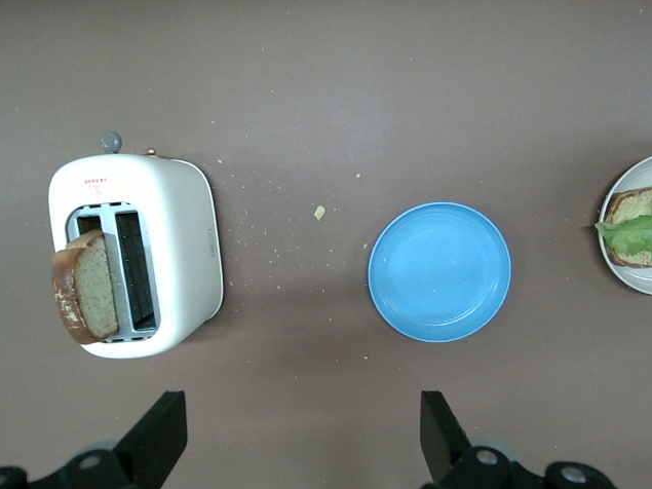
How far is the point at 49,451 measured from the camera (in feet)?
2.057

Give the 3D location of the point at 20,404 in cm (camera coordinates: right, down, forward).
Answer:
(-47.8, 24.9, 61.8)

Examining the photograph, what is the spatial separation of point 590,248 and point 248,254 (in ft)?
1.612

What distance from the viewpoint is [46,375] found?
2.004 ft

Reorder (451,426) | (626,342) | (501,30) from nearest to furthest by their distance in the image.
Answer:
(451,426), (501,30), (626,342)

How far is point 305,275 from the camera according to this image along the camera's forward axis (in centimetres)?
57.9

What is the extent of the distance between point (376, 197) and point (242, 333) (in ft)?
0.918

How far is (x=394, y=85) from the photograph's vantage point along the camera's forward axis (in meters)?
0.543

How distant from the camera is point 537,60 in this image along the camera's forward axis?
0.533 meters

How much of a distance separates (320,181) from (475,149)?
8.66 inches

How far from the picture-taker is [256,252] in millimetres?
577

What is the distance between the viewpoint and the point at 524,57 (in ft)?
1.748

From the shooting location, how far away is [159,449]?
12.7cm

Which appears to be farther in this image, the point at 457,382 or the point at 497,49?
the point at 457,382

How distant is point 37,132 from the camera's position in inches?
22.24

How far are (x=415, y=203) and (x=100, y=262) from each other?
1.303 feet

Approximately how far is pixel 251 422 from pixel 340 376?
0.519 feet

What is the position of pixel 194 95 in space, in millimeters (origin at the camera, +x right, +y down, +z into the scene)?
(-182, -207, 552)

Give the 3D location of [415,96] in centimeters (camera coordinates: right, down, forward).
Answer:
(12.2, -20.3, 54.4)

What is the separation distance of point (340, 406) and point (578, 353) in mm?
364

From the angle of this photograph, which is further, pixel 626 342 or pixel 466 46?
pixel 626 342

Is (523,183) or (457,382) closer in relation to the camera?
(523,183)

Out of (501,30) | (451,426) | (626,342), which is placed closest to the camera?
(451,426)
